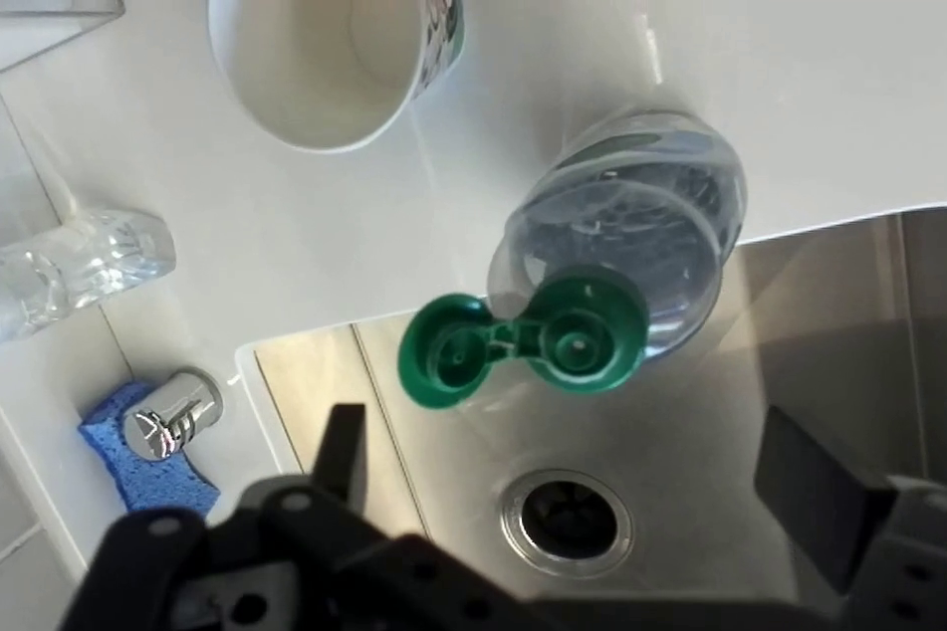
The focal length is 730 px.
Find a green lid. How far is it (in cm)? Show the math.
Pixel: (580, 329)
Endpoints: (399, 350), (646, 324)
Apparent span = sqrt((646 - 399)^2 + (350 - 324)^2) = 248 px
Actual span: about 5.8 cm
Depth = focal length * actual span / apparent span = 730 * 5.8 / 248 = 17.1 cm
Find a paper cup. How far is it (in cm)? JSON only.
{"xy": [327, 61], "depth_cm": 34.9}
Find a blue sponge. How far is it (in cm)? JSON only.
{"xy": [163, 484], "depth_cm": 50.1}
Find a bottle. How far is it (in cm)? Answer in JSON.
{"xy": [48, 275], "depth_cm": 40.9}
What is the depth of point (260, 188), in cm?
43.3
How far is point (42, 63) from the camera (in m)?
0.445
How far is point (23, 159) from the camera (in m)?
0.472
